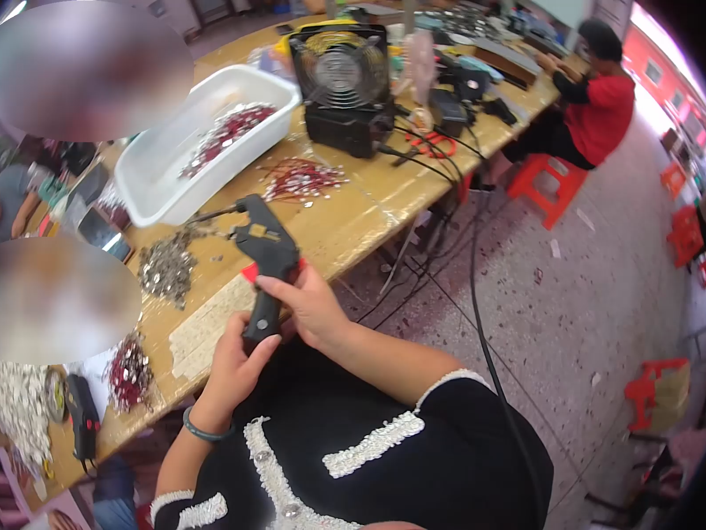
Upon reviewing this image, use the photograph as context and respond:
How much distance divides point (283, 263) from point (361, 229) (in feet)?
0.473

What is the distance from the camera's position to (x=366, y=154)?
0.468 meters

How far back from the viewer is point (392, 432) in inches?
7.82

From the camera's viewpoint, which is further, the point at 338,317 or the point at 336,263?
the point at 336,263

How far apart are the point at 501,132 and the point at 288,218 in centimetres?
51.9

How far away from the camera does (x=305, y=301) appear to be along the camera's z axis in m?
0.308

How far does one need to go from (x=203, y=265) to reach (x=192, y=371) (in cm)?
17.5

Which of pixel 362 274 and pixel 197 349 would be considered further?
pixel 362 274

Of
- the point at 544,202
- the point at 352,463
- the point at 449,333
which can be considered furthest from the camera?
the point at 544,202

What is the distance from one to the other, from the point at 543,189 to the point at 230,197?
5.783ft

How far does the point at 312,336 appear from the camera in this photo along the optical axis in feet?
1.061

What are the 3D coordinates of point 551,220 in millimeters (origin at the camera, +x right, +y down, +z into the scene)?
(1240, -288, 1344)

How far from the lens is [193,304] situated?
0.379m

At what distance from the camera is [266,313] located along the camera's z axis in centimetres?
30.9

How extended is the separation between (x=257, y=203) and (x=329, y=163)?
0.198 metres

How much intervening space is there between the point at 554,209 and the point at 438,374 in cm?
163.8

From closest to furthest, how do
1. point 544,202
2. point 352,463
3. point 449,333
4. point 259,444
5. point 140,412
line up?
1. point 352,463
2. point 259,444
3. point 140,412
4. point 449,333
5. point 544,202

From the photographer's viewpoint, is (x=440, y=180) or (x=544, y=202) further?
(x=544, y=202)

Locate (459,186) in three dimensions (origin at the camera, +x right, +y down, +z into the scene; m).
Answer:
(0.540, -0.394, 1.251)

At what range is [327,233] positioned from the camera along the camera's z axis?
0.418 m

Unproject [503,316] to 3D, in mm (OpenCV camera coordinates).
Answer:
(719, 234, 1134)

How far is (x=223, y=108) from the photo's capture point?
0.521 metres

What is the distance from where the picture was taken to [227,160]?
397mm
